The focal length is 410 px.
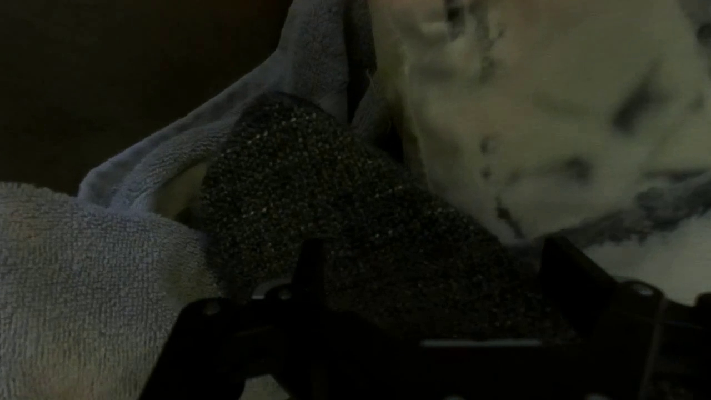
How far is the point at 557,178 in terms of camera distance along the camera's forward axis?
167mm

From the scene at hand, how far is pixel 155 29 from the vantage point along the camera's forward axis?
0.824 feet

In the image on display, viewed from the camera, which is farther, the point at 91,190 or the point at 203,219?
the point at 91,190

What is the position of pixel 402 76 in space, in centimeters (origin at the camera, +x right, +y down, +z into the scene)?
(2.1, -6.0, 19.4)

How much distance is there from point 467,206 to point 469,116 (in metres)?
0.04

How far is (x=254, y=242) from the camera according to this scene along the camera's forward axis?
0.18 m

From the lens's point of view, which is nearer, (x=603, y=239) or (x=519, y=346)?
(x=519, y=346)

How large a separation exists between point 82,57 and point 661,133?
291mm

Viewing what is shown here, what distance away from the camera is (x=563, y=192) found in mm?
168

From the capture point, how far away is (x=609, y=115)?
161 millimetres

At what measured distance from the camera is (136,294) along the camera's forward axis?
16.6cm

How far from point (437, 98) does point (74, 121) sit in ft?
0.66

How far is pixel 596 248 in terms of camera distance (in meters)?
0.17

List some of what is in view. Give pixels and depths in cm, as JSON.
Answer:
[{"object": "dark towel", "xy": [333, 205], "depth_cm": 18.0}, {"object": "pillow", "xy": [555, 111], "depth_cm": 16.4}, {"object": "lighter grey terry cloth", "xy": [95, 288], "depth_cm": 15.7}]

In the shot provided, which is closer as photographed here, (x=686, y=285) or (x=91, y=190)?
(x=686, y=285)

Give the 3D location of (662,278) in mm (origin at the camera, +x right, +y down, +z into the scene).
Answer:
(123, 31, 166)

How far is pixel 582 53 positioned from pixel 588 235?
0.07 m

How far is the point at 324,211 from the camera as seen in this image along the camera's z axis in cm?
18.0
